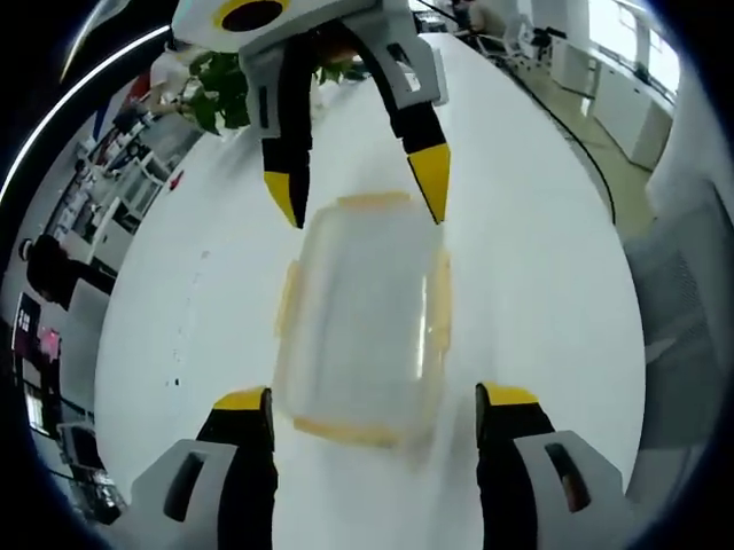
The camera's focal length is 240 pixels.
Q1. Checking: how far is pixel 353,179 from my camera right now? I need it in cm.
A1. 31.9

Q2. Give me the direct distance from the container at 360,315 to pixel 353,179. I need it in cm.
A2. 19.4

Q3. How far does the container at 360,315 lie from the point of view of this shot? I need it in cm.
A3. 22.8

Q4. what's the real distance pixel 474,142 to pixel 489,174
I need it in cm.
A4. 7.8

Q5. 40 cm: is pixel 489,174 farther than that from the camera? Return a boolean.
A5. false

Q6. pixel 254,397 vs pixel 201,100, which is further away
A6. pixel 201,100

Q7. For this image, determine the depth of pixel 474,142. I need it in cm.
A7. 30.6

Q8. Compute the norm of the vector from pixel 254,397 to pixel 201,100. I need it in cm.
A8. 54.0

